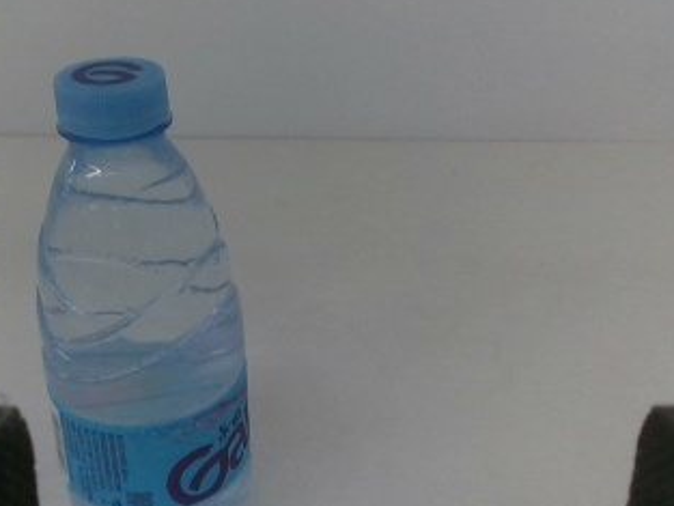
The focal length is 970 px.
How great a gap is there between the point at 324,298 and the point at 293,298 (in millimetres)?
15

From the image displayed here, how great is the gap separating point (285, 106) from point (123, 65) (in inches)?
14.48

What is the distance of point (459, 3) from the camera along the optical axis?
0.601 meters

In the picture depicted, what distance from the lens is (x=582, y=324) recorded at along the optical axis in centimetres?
46.5

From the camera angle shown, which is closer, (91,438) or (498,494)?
(91,438)

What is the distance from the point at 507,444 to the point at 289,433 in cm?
8.5

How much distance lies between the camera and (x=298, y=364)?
42.9cm

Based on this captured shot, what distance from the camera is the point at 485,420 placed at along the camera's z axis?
40.0 centimetres

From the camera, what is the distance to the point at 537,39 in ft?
2.014

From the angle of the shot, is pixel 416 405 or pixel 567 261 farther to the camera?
pixel 567 261

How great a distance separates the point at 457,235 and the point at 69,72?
1.008 ft

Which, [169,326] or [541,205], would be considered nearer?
[169,326]

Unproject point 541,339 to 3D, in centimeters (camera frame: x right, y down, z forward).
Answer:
(9.3, 3.9, 45.3)

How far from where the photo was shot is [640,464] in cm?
11.7

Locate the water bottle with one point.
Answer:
(138,306)

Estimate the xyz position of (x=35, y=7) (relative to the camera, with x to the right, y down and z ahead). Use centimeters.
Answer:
(-19.0, -15.5, 60.1)

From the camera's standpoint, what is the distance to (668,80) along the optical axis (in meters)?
0.628

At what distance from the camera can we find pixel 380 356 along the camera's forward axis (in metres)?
0.437
